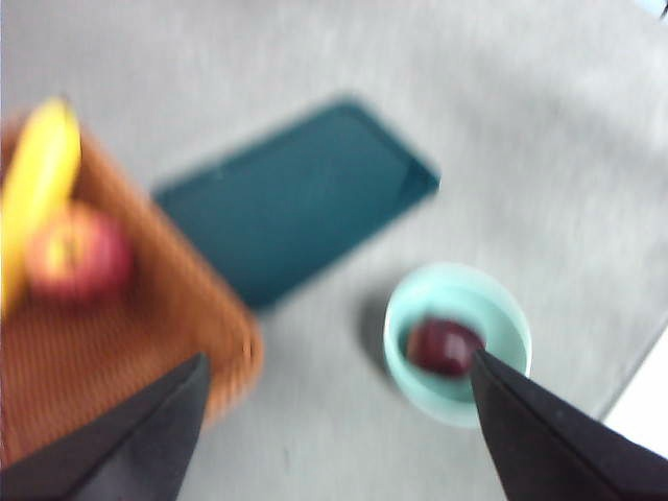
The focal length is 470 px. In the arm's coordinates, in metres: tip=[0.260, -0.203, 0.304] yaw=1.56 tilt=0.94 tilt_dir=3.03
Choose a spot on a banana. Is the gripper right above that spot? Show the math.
Banana: pixel (43, 172)
Going straight down, the gripper lands at: (293, 493)
Error right in the picture ≈ -0.197 m
Error up in the picture ≈ 0.196 m
Picture right, in the arm's axes = (cos(yaw), sin(yaw)) = (cos(1.56), sin(1.56)) = (0.011, 1.000)
Picture up, in the arm's axes = (-sin(yaw), cos(yaw)) = (-1.000, 0.011)
Move = error right * picture right + error up * picture up = -0.197 * (0.011, 1.000) + 0.196 * (-1.000, 0.011) = (-0.198, -0.195) m
Target = tip + move = (0.260, -0.203) + (-0.198, -0.195) = (0.062, -0.398) m
Distance to move = sqrt((-0.198)^2 + (-0.195)^2) = 0.278 m
Lined up (within 0.02 m)? 0.278 >= 0.02, so no
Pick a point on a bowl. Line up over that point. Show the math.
Bowl: pixel (457, 292)
Going straight down, the gripper lands at: (293, 493)
Error right in the picture ≈ 0.139 m
Error up in the picture ≈ 0.161 m
Picture right, in the arm's axes = (cos(yaw), sin(yaw)) = (cos(1.56), sin(1.56)) = (0.011, 1.000)
Picture up, in the arm's axes = (-sin(yaw), cos(yaw)) = (-1.000, 0.011)
Move = error right * picture right + error up * picture up = 0.139 * (0.011, 1.000) + 0.161 * (-1.000, 0.011) = (-0.159, 0.141) m
Target = tip + move = (0.260, -0.203) + (-0.159, 0.141) = (0.101, -0.062) m
Distance to move = sqrt((-0.159)^2 + 0.141^2) = 0.213 m
Lined up before the move (within 0.02 m)? 0.213 >= 0.02, so no
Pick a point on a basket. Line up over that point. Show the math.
Basket: pixel (73, 364)
Going straight down, the gripper lands at: (293, 493)
Error right in the picture ≈ -0.167 m
Error up in the picture ≈ 0.080 m
Picture right, in the arm's axes = (cos(yaw), sin(yaw)) = (cos(1.56), sin(1.56)) = (0.011, 1.000)
Picture up, in the arm's axes = (-sin(yaw), cos(yaw)) = (-1.000, 0.011)
Move = error right * picture right + error up * picture up = -0.167 * (0.011, 1.000) + 0.080 * (-1.000, 0.011) = (-0.082, -0.166) m
Target = tip + move = (0.260, -0.203) + (-0.082, -0.166) = (0.178, -0.369) m
Distance to move = sqrt((-0.082)^2 + (-0.166)^2) = 0.185 m
Lined up before the move (within 0.02 m)? 0.185 >= 0.02, so no
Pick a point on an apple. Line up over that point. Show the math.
Apple: pixel (79, 256)
Going straight down, the gripper lands at: (293, 493)
Error right in the picture ≈ -0.157 m
Error up in the picture ≈ 0.134 m
Picture right, in the arm's axes = (cos(yaw), sin(yaw)) = (cos(1.56), sin(1.56)) = (0.011, 1.000)
Picture up, in the arm's axes = (-sin(yaw), cos(yaw)) = (-1.000, 0.011)
Move = error right * picture right + error up * picture up = -0.157 * (0.011, 1.000) + 0.134 * (-1.000, 0.011) = (-0.136, -0.156) m
Target = tip + move = (0.260, -0.203) + (-0.136, -0.156) = (0.124, -0.359) m
Distance to move = sqrt((-0.136)^2 + (-0.156)^2) = 0.207 m
Lined up before the move (within 0.02 m)? 0.207 >= 0.02, so no
